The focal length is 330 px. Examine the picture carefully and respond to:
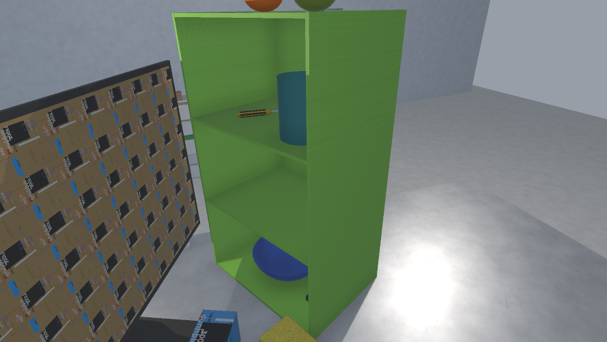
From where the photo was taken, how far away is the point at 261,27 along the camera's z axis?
680 millimetres

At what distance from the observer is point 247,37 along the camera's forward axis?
0.663 meters

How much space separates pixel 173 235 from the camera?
0.638 meters

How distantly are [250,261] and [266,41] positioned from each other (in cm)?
50.7

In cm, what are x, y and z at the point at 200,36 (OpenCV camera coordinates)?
(-18.6, -24.3, 59.1)

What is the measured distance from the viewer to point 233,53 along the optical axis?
25.64 inches

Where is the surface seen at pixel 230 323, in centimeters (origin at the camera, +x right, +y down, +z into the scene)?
(-12.4, 25.8, 55.4)

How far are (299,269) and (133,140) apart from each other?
0.452 metres

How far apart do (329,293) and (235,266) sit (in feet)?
0.905

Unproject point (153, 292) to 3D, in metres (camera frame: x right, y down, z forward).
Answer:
(-0.262, 0.211, 0.571)

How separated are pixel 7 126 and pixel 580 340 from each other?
2.979 ft

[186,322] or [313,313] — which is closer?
[313,313]

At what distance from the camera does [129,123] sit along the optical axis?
490mm

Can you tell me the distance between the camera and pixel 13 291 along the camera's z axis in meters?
0.319

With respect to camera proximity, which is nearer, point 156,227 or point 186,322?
point 156,227

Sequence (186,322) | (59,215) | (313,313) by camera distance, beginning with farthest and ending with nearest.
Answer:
(186,322)
(313,313)
(59,215)

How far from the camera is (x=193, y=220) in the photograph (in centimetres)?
72.6

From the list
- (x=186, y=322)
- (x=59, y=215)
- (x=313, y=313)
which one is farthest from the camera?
(x=186, y=322)

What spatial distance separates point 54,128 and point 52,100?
29 millimetres

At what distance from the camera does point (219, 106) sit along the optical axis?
66.3cm

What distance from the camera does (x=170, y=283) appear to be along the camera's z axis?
2.424 ft

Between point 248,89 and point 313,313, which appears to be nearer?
point 313,313

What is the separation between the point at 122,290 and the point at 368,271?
46.2 centimetres
